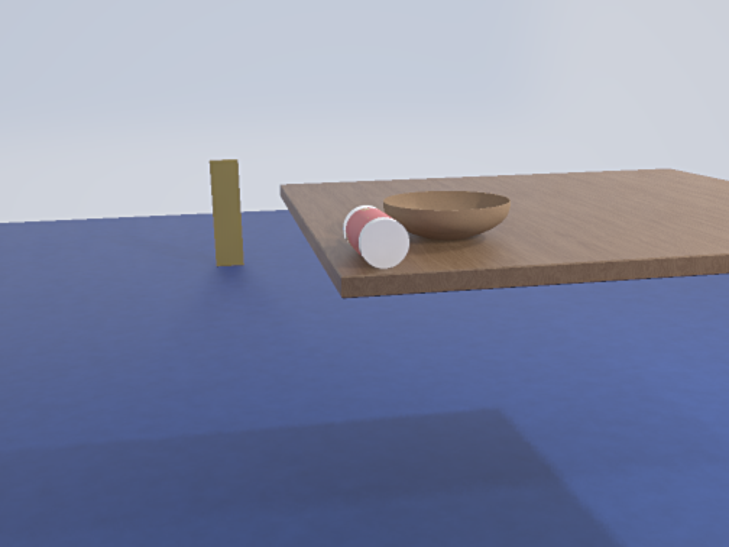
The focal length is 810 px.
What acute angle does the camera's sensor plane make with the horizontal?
76 deg

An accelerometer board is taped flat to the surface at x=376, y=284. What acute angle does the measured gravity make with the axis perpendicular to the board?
90 deg

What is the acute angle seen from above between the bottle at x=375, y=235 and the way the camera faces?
13 deg

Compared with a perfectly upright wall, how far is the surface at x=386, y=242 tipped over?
0 deg

